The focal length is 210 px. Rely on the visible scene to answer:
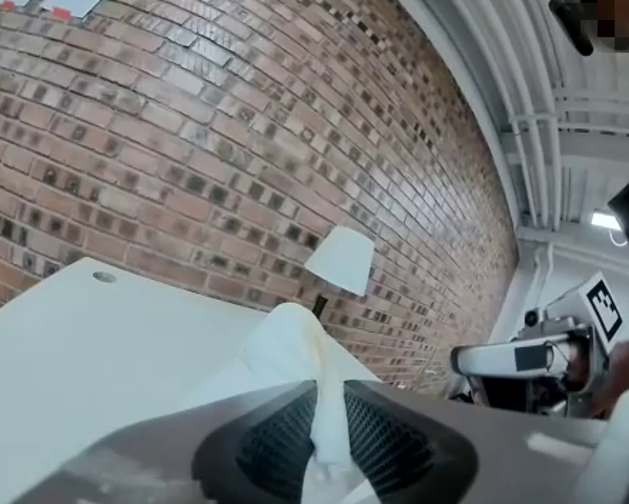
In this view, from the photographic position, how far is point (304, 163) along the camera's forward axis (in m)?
0.694

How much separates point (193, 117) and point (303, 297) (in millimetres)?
676

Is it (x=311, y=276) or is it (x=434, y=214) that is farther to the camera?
(x=434, y=214)

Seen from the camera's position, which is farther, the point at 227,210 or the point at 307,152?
the point at 307,152

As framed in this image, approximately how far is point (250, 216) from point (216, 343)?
0.384 metres

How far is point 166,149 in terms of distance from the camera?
19.52 inches

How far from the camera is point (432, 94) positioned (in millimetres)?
936

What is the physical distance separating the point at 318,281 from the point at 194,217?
477 mm

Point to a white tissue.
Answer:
[290,343]

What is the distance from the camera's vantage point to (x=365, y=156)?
2.640 ft

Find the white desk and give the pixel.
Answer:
(62,356)

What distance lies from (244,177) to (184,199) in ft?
0.591

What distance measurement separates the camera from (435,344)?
145.0 centimetres

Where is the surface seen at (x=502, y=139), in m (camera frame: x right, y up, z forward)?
(1.785, 1.139, 1.558)

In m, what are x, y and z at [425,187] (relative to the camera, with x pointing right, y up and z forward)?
(0.565, 0.339, 1.015)

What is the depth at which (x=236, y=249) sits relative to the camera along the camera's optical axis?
2.096 feet

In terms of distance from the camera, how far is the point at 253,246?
664 millimetres

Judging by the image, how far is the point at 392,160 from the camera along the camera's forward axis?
0.876 meters

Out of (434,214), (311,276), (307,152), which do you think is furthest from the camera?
(434,214)
